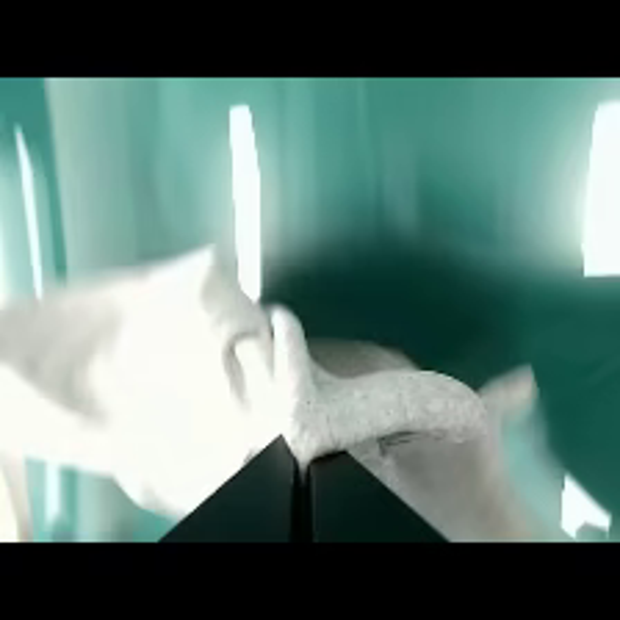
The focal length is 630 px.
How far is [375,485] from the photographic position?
125 millimetres

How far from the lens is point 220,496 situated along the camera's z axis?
12.1 cm

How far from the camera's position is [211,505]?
117 mm

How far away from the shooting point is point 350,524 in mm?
109

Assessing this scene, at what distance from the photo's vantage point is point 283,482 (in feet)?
0.42

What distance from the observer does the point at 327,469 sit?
0.13 meters

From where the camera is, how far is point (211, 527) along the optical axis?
10.9 centimetres

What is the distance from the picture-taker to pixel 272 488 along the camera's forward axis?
0.13 meters

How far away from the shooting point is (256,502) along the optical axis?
0.12 meters
